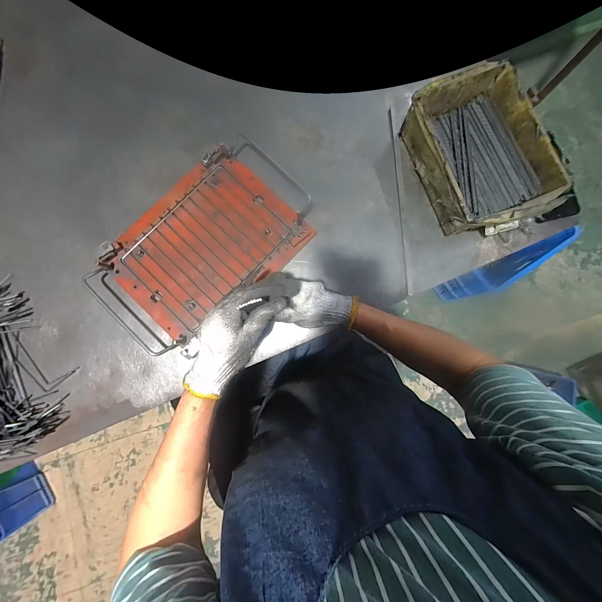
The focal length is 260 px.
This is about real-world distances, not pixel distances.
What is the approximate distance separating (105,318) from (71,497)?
114.9 centimetres

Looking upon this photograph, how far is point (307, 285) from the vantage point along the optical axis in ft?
1.166

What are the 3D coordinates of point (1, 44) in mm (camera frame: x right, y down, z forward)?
(-598, -511, 514)

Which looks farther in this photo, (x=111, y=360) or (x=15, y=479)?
(x=15, y=479)

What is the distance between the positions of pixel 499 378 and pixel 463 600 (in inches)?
8.39

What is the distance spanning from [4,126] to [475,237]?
0.888 m

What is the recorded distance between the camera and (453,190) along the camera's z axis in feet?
1.307

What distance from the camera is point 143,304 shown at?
441 millimetres

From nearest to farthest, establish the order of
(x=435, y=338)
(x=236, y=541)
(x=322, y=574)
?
(x=322, y=574)
(x=236, y=541)
(x=435, y=338)

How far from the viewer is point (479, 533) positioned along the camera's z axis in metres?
0.162

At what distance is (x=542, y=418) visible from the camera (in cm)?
22.5

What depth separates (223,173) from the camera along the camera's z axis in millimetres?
464

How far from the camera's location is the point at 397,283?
457 mm

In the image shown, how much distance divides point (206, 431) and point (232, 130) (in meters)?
0.502

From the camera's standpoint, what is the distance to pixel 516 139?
44.5 cm

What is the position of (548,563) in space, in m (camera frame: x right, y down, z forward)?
(0.135, 0.142, 0.140)

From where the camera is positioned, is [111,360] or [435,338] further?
[111,360]

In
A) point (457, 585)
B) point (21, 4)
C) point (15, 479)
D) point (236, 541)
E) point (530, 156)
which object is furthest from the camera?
point (15, 479)

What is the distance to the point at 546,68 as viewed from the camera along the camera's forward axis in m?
1.318

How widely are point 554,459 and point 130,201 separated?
0.645m

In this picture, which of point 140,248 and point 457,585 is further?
point 140,248

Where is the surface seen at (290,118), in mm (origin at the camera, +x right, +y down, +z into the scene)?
(-21, -347, 489)

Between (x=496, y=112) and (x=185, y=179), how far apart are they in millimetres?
566
